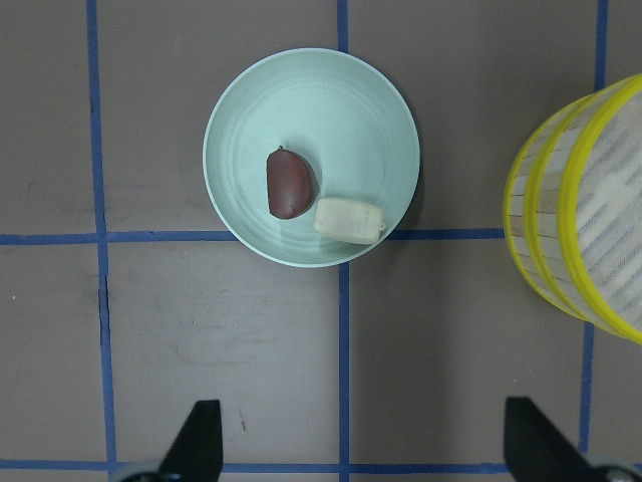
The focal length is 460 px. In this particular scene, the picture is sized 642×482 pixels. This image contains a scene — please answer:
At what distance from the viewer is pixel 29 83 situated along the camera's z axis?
17.80 inches

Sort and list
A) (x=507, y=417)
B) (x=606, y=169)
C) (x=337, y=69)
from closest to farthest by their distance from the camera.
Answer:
(x=507, y=417)
(x=606, y=169)
(x=337, y=69)

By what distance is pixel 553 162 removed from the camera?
358mm

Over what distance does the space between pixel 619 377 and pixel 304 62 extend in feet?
1.418

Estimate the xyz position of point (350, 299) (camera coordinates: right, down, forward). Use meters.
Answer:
(0.025, 0.059, 0.461)

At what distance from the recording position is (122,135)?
1.488ft

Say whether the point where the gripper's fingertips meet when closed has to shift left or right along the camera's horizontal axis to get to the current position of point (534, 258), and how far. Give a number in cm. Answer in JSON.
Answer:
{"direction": "right", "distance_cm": 16.2}

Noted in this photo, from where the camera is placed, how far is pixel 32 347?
0.473 meters

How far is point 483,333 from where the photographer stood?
0.459 m

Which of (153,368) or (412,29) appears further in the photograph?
(153,368)

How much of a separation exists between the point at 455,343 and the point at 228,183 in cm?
27.3

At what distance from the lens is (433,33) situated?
0.438 meters

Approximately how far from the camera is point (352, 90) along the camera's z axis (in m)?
0.438

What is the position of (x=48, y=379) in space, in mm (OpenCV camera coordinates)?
(-285, 143, 475)

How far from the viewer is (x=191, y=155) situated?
0.454 meters

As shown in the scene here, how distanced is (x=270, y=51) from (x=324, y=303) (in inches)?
9.82

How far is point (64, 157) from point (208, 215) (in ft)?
0.501

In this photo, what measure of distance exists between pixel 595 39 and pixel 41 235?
569 millimetres

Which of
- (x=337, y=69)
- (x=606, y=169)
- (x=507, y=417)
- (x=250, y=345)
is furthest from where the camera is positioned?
(x=250, y=345)

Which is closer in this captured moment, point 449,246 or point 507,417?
point 507,417

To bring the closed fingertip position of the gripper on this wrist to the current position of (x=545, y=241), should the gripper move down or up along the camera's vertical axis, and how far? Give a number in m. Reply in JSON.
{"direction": "up", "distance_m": 0.057}

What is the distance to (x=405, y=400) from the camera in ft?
1.531

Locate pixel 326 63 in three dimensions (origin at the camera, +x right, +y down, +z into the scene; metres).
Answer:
(0.001, -0.162, 0.426)

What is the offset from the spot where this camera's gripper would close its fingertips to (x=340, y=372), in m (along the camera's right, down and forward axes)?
(0.003, 0.074, 0.306)

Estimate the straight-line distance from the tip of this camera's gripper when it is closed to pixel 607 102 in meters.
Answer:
0.296

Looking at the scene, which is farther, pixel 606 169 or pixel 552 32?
pixel 552 32

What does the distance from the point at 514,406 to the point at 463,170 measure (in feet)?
1.109
